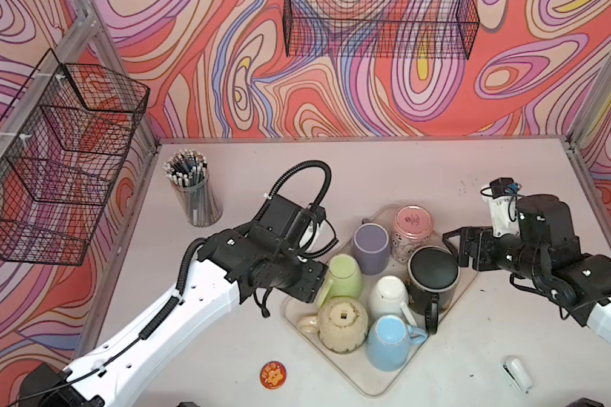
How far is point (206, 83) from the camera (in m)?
1.129
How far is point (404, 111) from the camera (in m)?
1.208
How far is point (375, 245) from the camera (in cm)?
92.2
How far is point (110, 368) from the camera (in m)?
0.424
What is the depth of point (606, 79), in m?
1.100
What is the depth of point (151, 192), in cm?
112.1
